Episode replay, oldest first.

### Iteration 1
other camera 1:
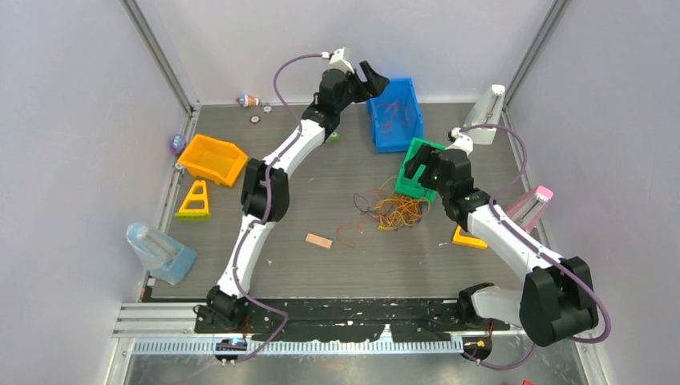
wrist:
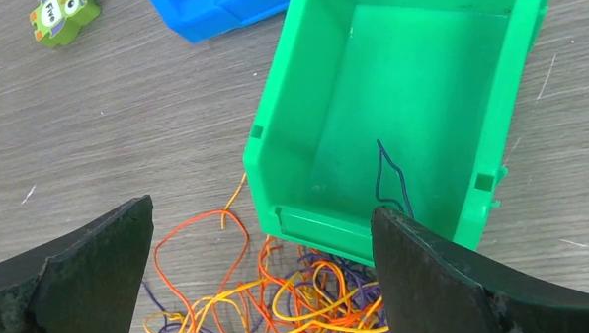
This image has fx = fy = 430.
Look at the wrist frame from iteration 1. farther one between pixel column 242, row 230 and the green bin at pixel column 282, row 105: pixel column 242, row 230

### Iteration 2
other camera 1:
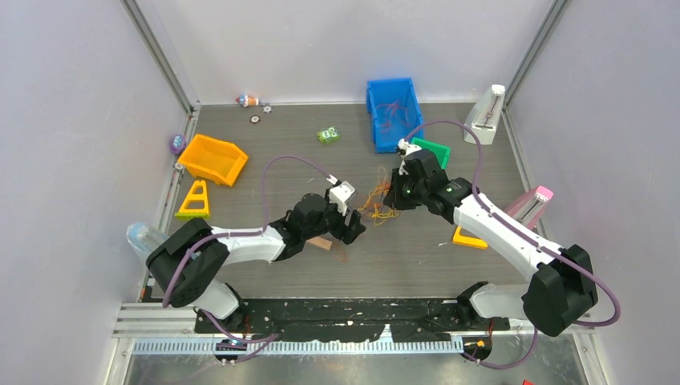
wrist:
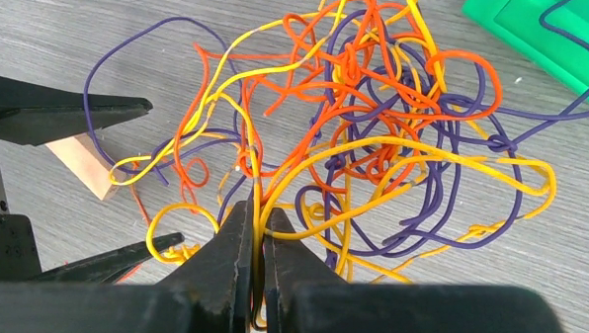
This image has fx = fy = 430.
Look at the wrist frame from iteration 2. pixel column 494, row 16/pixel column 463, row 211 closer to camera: pixel column 494, row 16
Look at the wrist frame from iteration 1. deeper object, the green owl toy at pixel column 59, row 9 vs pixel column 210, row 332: the green owl toy at pixel column 59, row 9
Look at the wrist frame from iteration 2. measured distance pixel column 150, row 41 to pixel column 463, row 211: 9.2 inches
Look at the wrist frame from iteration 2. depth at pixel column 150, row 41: 11.6 inches
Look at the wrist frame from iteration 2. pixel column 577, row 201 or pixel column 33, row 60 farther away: pixel column 33, row 60
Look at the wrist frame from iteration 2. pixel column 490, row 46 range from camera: 9.2 inches
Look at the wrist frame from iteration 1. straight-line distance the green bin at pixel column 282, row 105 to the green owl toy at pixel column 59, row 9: 11.5 inches
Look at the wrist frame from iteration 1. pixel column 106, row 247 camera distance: 4.2 inches
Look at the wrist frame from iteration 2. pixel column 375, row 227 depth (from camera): 10.7 inches
